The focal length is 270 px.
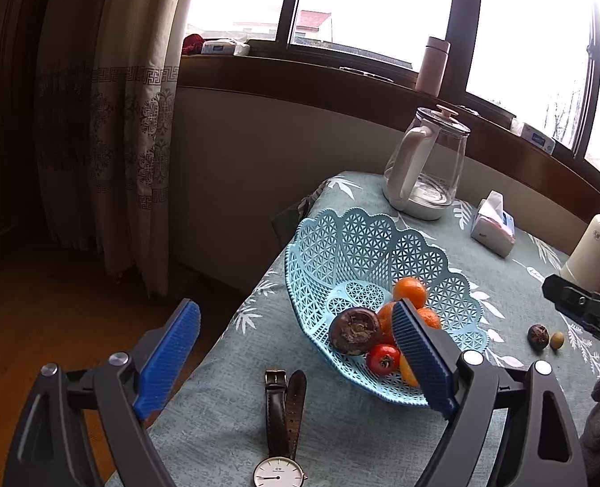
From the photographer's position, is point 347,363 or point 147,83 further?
point 147,83

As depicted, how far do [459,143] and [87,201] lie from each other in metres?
1.36

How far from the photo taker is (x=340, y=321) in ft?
0.71

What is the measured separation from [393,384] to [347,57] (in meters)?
0.82

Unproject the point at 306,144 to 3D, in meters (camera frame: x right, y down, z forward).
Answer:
(0.018, -0.271, 0.714)

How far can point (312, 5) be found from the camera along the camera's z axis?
2.046ft

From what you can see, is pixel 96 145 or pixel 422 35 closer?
pixel 422 35

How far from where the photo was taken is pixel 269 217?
2.859 feet

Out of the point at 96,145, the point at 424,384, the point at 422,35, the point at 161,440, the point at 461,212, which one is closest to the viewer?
the point at 424,384

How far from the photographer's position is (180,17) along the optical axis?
1.751ft

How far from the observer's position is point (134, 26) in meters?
0.52

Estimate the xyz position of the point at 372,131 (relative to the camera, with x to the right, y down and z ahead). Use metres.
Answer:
(0.188, -0.285, 0.644)

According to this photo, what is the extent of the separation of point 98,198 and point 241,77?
2.238ft

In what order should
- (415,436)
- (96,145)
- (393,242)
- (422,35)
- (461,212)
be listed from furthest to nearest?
(96,145) > (422,35) > (461,212) > (393,242) > (415,436)

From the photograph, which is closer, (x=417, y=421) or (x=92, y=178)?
(x=417, y=421)

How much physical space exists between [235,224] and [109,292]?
0.68m

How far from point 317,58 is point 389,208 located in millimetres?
543

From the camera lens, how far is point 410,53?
629 millimetres

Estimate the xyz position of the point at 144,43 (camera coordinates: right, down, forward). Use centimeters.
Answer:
(-45.3, -57.8, 54.2)

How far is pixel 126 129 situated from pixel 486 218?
3.322 feet

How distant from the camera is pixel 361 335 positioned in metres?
0.21

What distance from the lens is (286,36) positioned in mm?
665

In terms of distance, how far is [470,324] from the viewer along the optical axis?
0.777ft
